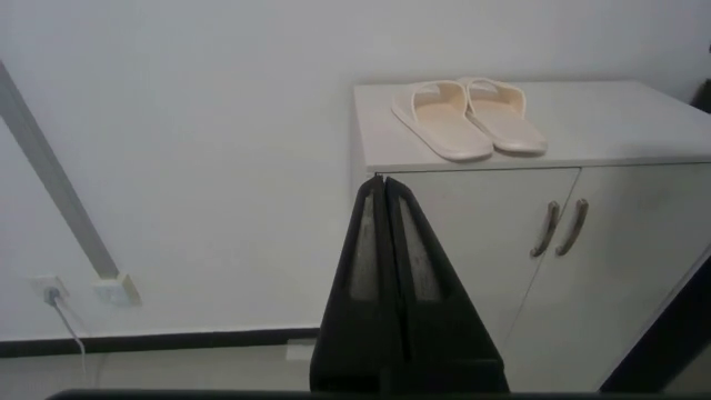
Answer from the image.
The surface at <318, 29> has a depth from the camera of 61.3 centimetres.
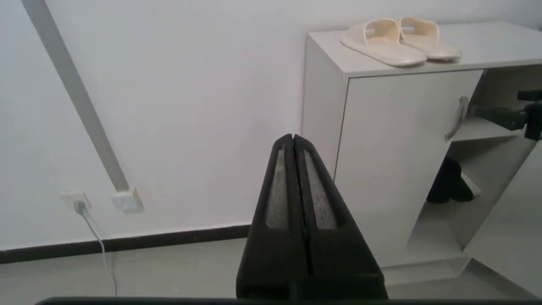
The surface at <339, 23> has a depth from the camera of 72.0 centimetres.
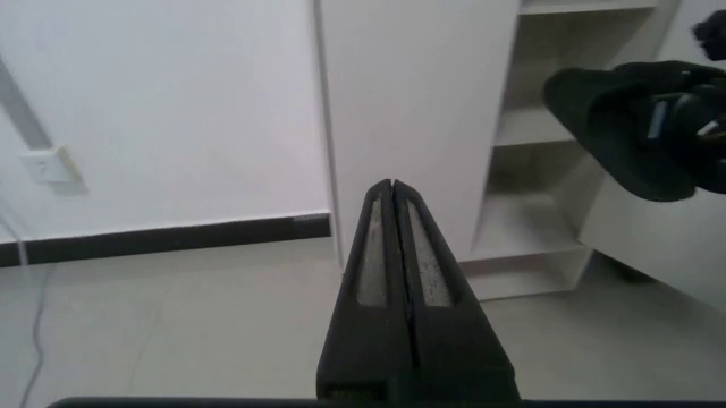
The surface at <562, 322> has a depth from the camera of 77.7 centimetres.
